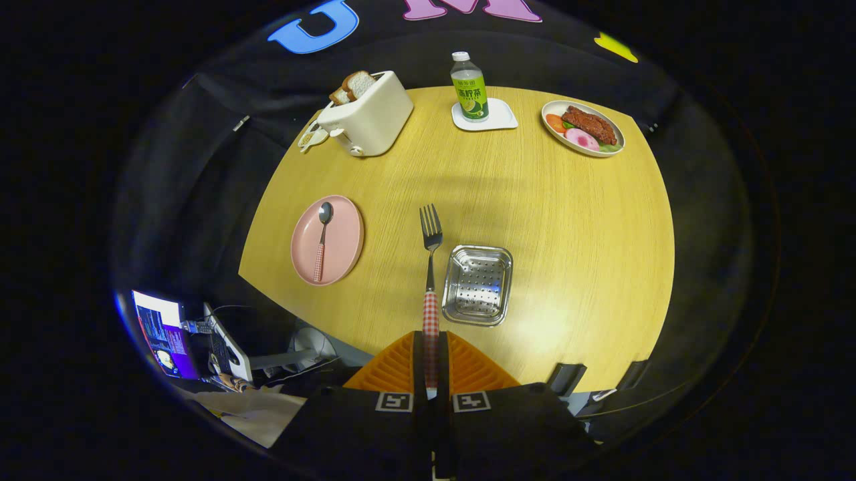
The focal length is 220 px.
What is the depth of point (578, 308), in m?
0.27
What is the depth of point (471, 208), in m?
0.36
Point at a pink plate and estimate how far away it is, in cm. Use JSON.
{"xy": [328, 239], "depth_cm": 43.3}
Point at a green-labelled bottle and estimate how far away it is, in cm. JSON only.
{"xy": [469, 88], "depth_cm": 29.5}
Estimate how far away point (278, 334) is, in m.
1.29
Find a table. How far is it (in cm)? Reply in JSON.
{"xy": [568, 220], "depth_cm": 31.2}
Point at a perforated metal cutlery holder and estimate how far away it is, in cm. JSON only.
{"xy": [477, 284], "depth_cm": 32.1}
